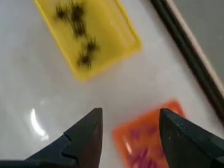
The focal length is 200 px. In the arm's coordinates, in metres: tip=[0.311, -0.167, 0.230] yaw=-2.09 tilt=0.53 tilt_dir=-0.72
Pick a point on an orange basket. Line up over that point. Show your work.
Orange basket: pixel (127, 130)
Spot straight below the gripper: (107, 119)
Offset right in the image ≈ 0.034 m
Offset up in the image ≈ -0.017 m
Image right, in the arm's axes = (cos(yaw), sin(yaw)) = (cos(-2.09), sin(-2.09)) = (-0.496, -0.868)
Image up, in the arm's axes = (-sin(yaw), cos(yaw)) = (0.868, -0.496)
Move = offset right × image right + offset up × image up = 0.034 × (-0.496, -0.868) + (-0.017) × (0.868, -0.496) = (-0.032, -0.021) m
New position = tip + move = (0.311, -0.167) + (-0.032, -0.021) = (0.279, -0.188) m
Distance to move = √((-0.032)² + (-0.021)²) = 0.038 m
Lined up before moving (within 0.02 m)? 0.038 ≥ 0.02, so no
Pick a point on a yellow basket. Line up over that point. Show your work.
Yellow basket: pixel (124, 32)
Spot straight below the gripper: (107, 119)
Offset right in the image ≈ 0.025 m
Offset up in the image ≈ 0.144 m
Image right, in the arm's axes = (cos(yaw), sin(yaw)) = (cos(-2.09), sin(-2.09)) = (-0.496, -0.868)
Image up, in the arm's axes = (-sin(yaw), cos(yaw)) = (0.868, -0.496)
Move = offset right × image right + offset up × image up = 0.025 × (-0.496, -0.868) + 0.144 × (0.868, -0.496) = (0.113, -0.093) m
New position = tip + move = (0.311, -0.167) + (0.113, -0.093) = (0.424, -0.260) m
Distance to move = √(0.113² + (-0.093)²) = 0.146 m
Lined up before moving (within 0.02 m)? 0.146 ≥ 0.02, so no
